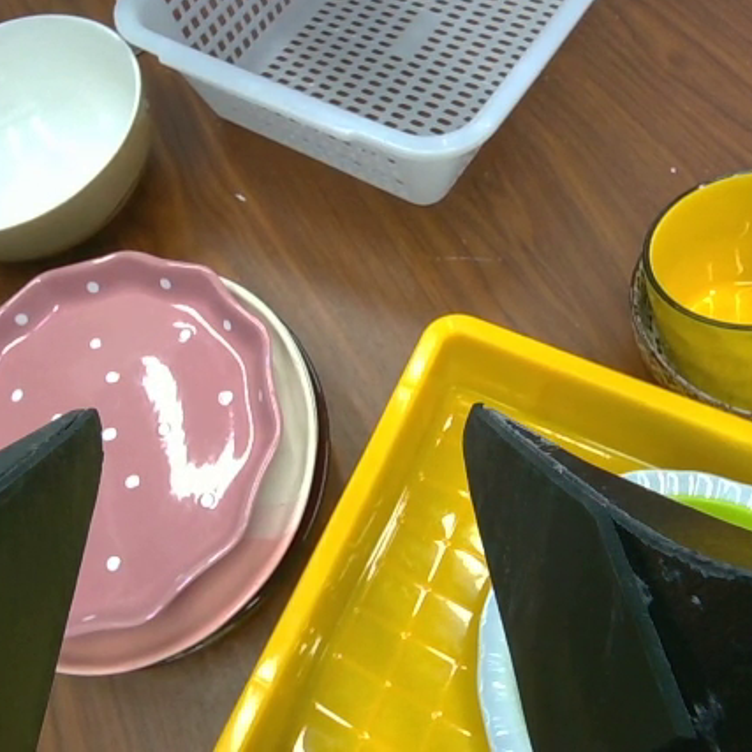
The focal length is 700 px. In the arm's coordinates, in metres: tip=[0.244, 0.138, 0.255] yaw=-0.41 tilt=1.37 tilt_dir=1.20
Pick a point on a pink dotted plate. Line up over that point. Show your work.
Pink dotted plate: pixel (134, 337)
Spot straight below the gripper: (364, 586)
Gap right in the picture: about -0.110 m
Gap up in the picture: about 0.118 m
Picture right, in the arm's axes = (cos(yaw), sin(yaw)) = (cos(-0.41), sin(-0.41)) = (0.917, -0.399)
Picture up, in the arm's axes = (-sin(yaw), cos(yaw)) = (0.399, 0.917)
Move = gap right * picture right + gap up * picture up = -0.110 * (0.917, -0.399) + 0.118 * (0.399, 0.917) = (-0.054, 0.152) m
New position = tip + move = (0.244, 0.138) + (-0.054, 0.152) = (0.190, 0.290) m
Distance to move = sqrt((-0.054)^2 + 0.152^2) = 0.161 m
Lined up before the move (within 0.02 m)? 0.161 >= 0.02, so no
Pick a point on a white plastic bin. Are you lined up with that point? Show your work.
White plastic bin: pixel (376, 46)
Spot straight below the gripper: (364, 586)
Gap right in the picture: about 0.028 m
Gap up in the picture: about 0.387 m
Picture right, in the arm's axes = (cos(yaw), sin(yaw)) = (cos(-0.41), sin(-0.41)) = (0.917, -0.399)
Picture up, in the arm's axes = (-sin(yaw), cos(yaw)) = (0.399, 0.917)
Move = gap right * picture right + gap up * picture up = 0.028 * (0.917, -0.399) + 0.387 * (0.399, 0.917) = (0.180, 0.344) m
New position = tip + move = (0.244, 0.138) + (0.180, 0.344) = (0.424, 0.482) m
Distance to move = sqrt(0.180^2 + 0.344^2) = 0.388 m
Lined up (within 0.02 m)? 0.388 >= 0.02, so no
